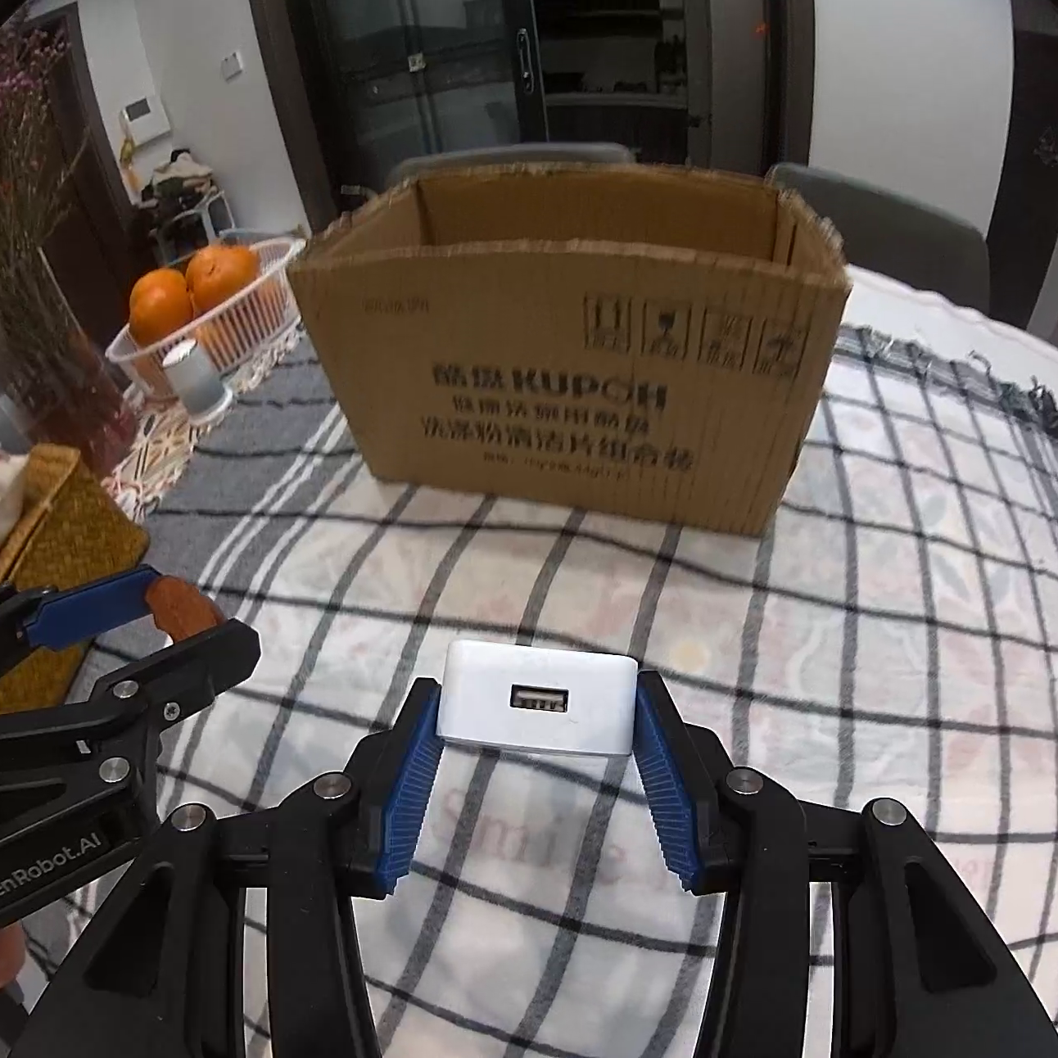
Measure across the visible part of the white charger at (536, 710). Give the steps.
True span ≈ 2.2 cm
Edge pixels: (532, 751), (543, 649)
Span in pixels = √((543 − 532)² + (751 − 649)²) = 103 px
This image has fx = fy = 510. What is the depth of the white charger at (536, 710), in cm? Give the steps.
Distance from the camera = focal length × true span ÷ span in pixels = 510 × 2.2 ÷ 103 = 10.9 cm
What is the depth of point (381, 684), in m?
0.228
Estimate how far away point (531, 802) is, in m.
0.191
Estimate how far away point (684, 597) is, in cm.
23.8
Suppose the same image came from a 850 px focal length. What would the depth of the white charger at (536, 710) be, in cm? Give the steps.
Distance from the camera = focal length × true span ÷ span in pixels = 850 × 2.2 ÷ 103 = 18.2 cm
